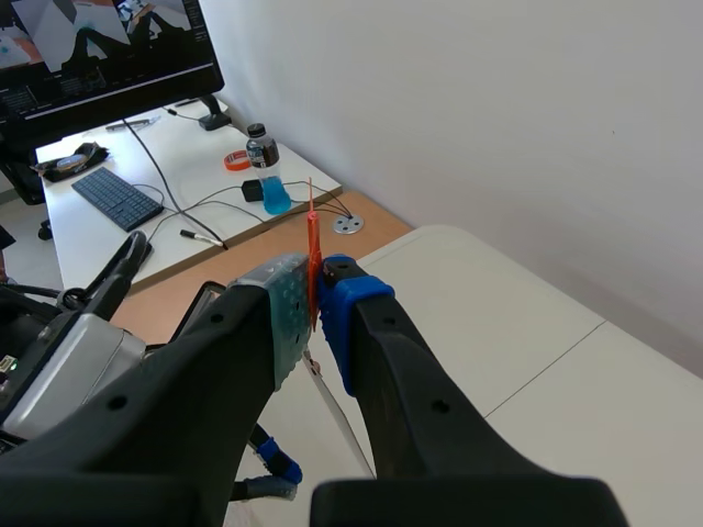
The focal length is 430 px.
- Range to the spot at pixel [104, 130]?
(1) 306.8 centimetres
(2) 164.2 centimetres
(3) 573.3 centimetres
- 2
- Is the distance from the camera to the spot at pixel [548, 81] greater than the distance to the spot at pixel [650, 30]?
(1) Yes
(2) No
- 1
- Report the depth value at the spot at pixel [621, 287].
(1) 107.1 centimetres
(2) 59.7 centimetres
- 2
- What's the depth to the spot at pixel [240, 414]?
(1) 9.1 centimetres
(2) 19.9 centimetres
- 1
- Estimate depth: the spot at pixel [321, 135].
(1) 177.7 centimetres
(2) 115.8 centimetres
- 2
